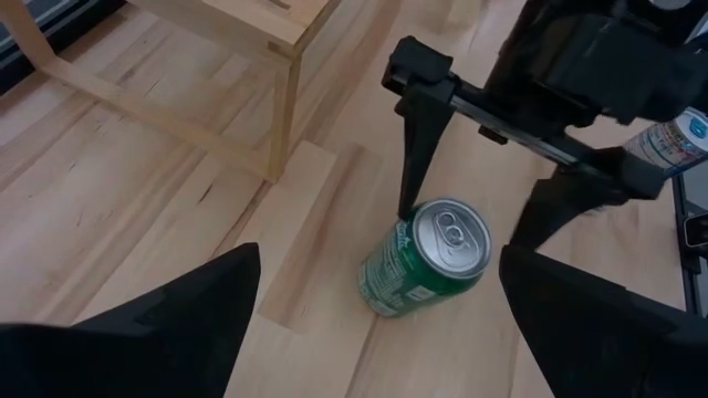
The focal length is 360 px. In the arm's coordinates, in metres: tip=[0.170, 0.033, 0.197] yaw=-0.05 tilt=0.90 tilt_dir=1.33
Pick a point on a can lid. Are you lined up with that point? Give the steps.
Can lid: at (450, 231)
Where the gripper would land, going straight down: (310, 355)
Offset right in the picture ≈ 0.070 m
Offset up in the picture ≈ 0.060 m
Picture right, in the arm's axes = (cos(yaw), sin(yaw)) = (cos(-0.05), sin(-0.05)) = (0.999, -0.050)
Picture up, in the arm's axes = (-sin(yaw), cos(yaw)) = (0.050, 0.999)
Move = offset right · picture right + offset up · picture up = 0.070 · (0.999, -0.050) + 0.060 · (0.050, 0.999) = (0.073, 0.056) m
Target = tip + move = (0.170, 0.033) + (0.073, 0.056) = (0.243, 0.089) m
Length of the move = √(0.073² + 0.056²) = 0.092 m
Lined up (within 0.02 m)? 0.092 ≥ 0.02, so no
